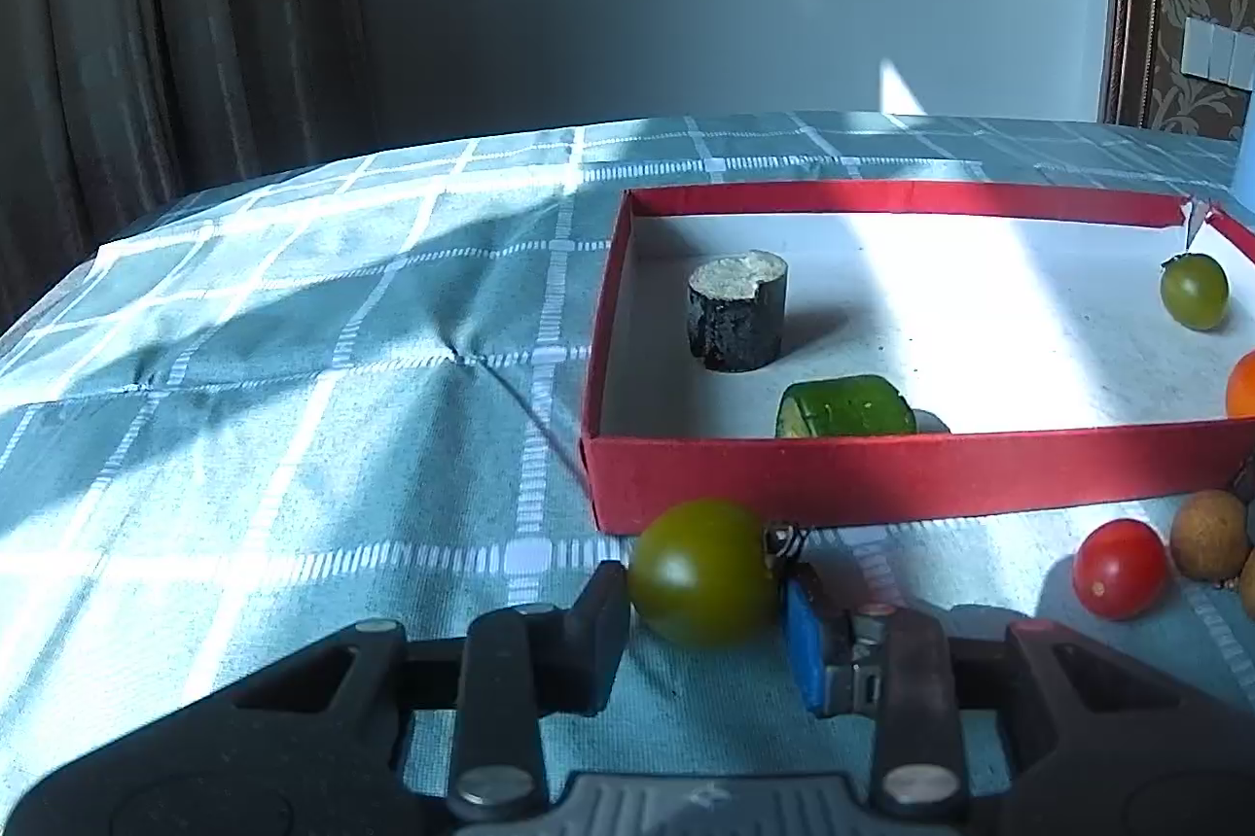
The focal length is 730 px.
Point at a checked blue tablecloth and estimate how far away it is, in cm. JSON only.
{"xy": [292, 389], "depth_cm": 25.2}
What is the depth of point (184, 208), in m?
0.489
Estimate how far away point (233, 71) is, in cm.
74.0
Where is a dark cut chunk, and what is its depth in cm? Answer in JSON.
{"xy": [737, 310], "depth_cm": 24.0}
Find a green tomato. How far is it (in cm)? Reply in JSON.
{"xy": [1193, 289], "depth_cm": 26.7}
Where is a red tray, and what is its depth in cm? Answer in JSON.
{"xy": [924, 470], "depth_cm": 17.9}
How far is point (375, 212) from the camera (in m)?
0.410
